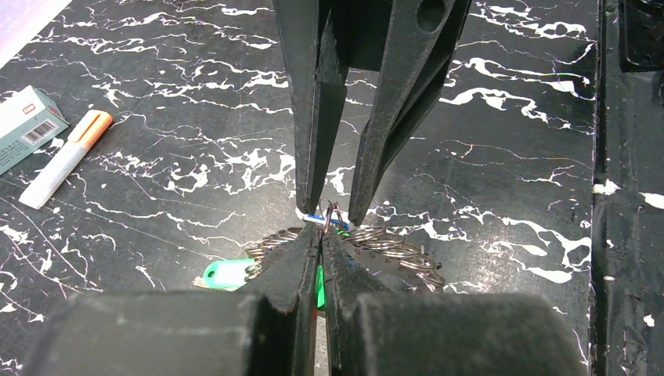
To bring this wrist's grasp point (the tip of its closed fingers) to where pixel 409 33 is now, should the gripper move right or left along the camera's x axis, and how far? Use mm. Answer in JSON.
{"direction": "right", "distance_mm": 28}

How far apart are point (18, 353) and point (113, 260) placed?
0.301ft

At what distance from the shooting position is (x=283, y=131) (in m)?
0.325

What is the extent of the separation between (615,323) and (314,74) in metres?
0.243

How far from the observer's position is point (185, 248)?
281 mm

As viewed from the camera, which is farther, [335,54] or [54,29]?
[54,29]

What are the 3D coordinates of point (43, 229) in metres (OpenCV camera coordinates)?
(-0.266, 0.036, 0.314)

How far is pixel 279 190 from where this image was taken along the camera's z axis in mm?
295

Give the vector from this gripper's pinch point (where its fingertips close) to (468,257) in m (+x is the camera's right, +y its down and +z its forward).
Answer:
(0.105, 0.030, 0.093)

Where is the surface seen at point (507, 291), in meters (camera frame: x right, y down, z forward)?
(0.129, 0.071, 0.237)

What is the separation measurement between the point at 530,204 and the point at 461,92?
12.3cm

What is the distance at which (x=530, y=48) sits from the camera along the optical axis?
32.8cm

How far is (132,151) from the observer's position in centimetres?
34.4

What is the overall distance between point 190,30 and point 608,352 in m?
0.514

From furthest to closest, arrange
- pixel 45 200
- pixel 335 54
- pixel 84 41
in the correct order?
pixel 84 41 → pixel 45 200 → pixel 335 54

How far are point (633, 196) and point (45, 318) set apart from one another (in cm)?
46.7

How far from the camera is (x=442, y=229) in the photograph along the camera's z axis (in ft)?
0.840

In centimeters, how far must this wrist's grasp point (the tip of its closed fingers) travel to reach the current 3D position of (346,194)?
13.6

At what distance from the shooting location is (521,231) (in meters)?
0.246

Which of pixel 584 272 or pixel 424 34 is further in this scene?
pixel 584 272

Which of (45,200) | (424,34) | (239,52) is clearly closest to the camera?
(424,34)

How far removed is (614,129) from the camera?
0.276m

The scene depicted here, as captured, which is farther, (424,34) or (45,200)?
(45,200)

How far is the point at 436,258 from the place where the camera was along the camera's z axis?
0.807 ft

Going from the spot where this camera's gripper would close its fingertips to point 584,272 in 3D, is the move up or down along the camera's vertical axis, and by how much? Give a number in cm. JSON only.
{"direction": "down", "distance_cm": 3.7}

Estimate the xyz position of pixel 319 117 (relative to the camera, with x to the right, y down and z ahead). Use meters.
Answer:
(-0.002, -0.028, 0.126)

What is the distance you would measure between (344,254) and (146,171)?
0.291 metres
